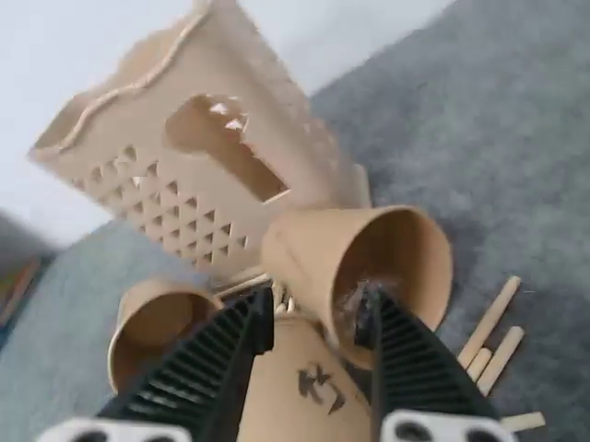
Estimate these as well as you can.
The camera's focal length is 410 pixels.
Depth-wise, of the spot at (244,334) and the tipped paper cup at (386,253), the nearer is the spot at (244,334).
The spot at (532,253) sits 0.20 metres from the camera.
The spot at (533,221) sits 0.20 metres from the camera.
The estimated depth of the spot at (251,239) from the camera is 0.29 metres.
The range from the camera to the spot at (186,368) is 0.09 metres.
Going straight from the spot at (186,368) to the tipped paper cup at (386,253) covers 0.16 metres.
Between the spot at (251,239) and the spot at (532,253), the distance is 0.17 metres.
